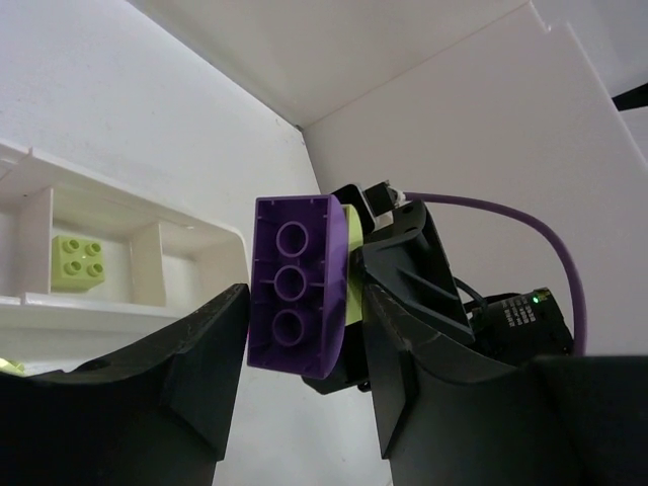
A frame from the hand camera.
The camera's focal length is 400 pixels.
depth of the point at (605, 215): 65.0 cm.
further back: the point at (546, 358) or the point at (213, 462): The point at (213, 462).
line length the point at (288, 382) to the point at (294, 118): 59.1 cm.
